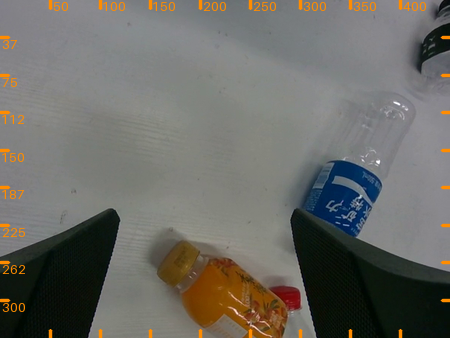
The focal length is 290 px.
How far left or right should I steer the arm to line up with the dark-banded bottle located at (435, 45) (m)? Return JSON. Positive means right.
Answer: {"right_m": 0.296}
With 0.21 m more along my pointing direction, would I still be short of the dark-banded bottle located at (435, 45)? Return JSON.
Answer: {"answer": true}
